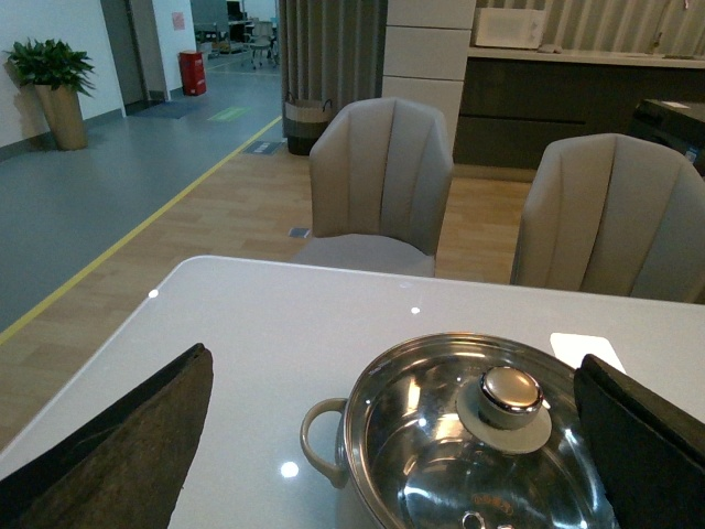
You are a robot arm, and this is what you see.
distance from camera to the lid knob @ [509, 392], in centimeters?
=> Depth: 31.1 centimeters.
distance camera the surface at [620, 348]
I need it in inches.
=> Somewhere near 26.2 inches.
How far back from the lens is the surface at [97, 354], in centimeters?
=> 61.3 centimeters, roughly.
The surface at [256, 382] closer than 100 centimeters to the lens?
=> Yep.
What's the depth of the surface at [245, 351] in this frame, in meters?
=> 0.631 meters, roughly.
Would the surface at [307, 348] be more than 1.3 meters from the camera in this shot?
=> Nope.
